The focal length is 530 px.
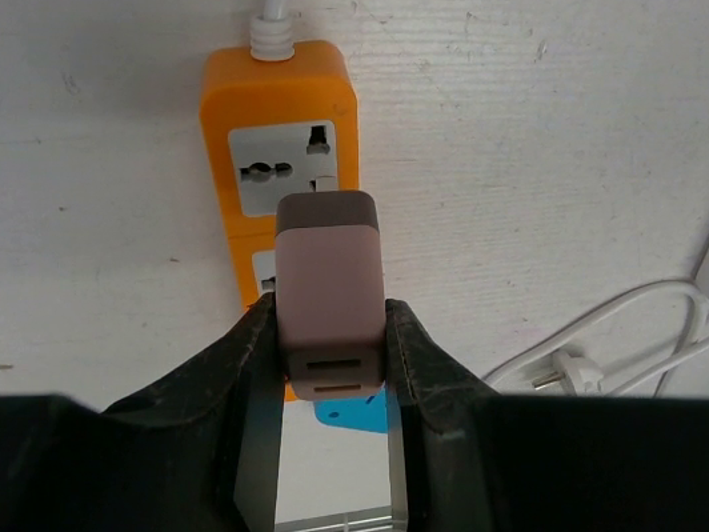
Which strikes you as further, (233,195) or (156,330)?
(156,330)

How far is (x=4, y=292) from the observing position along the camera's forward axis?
0.225m

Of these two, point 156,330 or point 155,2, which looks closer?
point 155,2

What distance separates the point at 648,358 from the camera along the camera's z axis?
341mm

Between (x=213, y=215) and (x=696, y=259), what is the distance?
0.256 meters

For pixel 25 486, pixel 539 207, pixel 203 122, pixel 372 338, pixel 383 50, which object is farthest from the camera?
pixel 539 207

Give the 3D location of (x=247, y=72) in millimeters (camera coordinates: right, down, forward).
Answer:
(-33, -59, 158)

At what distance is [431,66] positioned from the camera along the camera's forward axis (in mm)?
189

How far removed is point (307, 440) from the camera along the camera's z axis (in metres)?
0.101

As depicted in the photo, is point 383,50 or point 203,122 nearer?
point 203,122

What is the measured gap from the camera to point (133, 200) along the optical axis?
206mm

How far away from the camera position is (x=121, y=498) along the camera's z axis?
0.034 meters

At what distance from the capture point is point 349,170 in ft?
0.583

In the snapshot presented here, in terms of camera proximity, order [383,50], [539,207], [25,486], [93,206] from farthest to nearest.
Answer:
[539,207], [93,206], [383,50], [25,486]

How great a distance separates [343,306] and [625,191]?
18.4 cm

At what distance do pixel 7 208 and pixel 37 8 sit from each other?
7.9cm

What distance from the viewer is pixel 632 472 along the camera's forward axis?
1.24 inches

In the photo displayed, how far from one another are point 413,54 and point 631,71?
91 mm

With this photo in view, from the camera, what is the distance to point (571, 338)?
30.3cm

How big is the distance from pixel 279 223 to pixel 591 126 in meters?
0.154

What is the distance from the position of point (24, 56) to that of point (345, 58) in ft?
0.344

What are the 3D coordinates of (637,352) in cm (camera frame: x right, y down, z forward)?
(18.2, 5.6, 33.4)

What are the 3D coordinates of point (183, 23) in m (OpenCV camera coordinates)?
(-0.056, -0.079, 0.167)
